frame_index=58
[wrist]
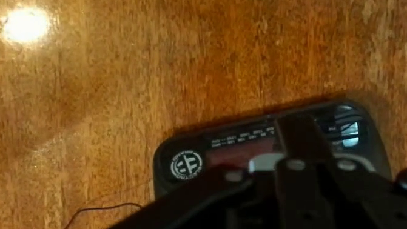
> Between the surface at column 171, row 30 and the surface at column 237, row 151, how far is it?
My estimate is 8.3 cm.
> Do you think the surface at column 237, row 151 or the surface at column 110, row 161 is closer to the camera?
The surface at column 237, row 151 is the nearer one.
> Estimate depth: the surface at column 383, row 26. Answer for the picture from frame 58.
Maybe 26.6 cm.
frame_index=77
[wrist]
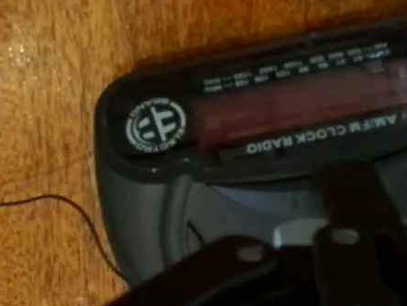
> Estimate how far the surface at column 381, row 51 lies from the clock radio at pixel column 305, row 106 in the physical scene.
roughly 2.8 cm
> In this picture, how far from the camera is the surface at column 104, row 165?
19.9 cm, roughly.
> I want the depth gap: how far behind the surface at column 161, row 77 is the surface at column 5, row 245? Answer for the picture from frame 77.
Something like 4.4 cm.
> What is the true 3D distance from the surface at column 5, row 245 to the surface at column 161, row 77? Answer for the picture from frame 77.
roughly 9.3 cm
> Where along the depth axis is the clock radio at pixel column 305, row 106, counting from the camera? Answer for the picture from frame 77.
The clock radio at pixel column 305, row 106 sits about 19.2 cm away.
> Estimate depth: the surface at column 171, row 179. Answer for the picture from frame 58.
It's 24.8 cm away.
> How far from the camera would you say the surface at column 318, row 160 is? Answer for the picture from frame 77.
About 18.6 cm from the camera.
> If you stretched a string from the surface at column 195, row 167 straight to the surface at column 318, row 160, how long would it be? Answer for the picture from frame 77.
Just about 3.4 cm.
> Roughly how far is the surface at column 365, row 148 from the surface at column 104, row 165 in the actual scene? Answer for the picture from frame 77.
roughly 7.5 cm
